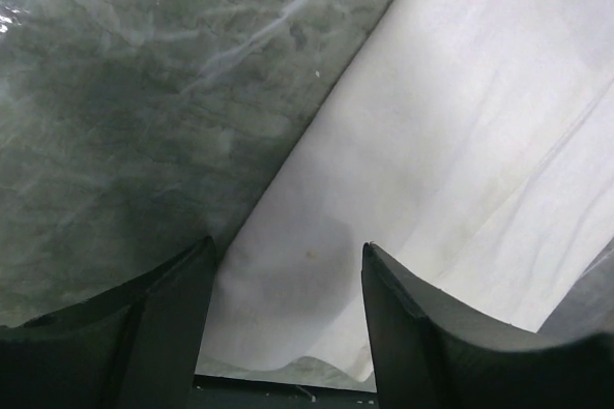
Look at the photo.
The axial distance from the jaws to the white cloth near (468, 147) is 52 millimeters.
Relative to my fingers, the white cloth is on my right.
